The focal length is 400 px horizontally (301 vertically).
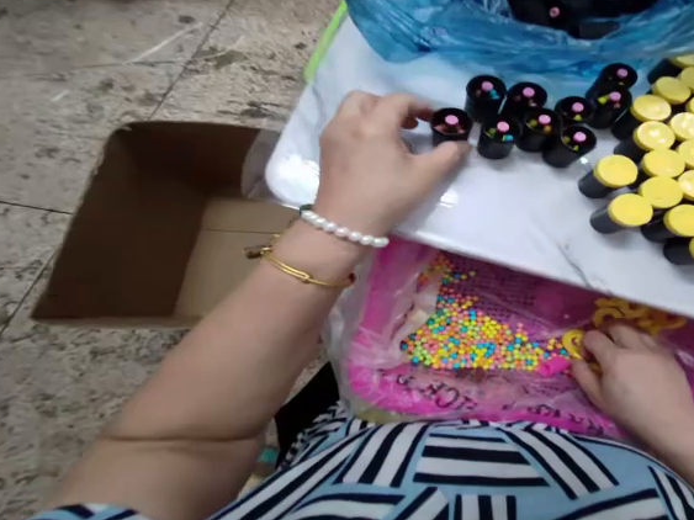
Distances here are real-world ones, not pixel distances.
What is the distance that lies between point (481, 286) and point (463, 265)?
0.118 feet

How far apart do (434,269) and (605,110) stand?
258mm

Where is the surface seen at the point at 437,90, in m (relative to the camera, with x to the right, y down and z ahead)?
(0.069, -0.188, 0.316)

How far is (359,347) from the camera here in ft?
1.18

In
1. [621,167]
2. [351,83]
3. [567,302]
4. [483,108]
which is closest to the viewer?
[621,167]

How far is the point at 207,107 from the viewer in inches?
46.33

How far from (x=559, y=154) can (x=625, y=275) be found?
140 millimetres

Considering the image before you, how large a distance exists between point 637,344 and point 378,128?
1.071 ft

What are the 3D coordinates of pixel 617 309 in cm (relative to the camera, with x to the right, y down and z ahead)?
(27.7, 7.6, 36.7)

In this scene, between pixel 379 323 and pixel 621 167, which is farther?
pixel 379 323

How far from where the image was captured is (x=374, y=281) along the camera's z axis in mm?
345

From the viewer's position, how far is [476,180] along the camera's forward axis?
11.86 inches

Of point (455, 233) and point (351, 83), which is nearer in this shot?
point (455, 233)

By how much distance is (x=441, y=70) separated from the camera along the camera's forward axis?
12.79 inches

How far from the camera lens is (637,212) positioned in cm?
23.1

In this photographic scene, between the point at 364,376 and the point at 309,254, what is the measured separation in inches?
6.62

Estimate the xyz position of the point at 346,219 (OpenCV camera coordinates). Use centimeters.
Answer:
(-0.1, -3.2, 25.4)

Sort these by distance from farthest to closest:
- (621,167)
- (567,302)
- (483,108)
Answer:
(567,302) > (483,108) > (621,167)

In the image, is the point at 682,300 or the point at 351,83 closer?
the point at 682,300

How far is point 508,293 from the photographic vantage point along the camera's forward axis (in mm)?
402

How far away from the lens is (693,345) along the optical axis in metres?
0.31

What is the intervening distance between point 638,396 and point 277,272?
11.70 inches

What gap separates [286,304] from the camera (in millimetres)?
269
